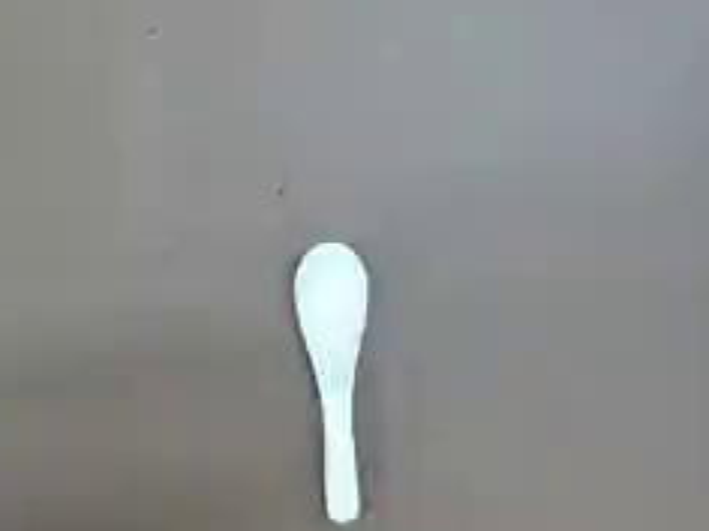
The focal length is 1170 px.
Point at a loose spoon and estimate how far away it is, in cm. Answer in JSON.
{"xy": [334, 379], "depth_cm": 59.4}
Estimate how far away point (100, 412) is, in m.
0.609
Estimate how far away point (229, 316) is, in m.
0.600
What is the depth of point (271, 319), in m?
0.600
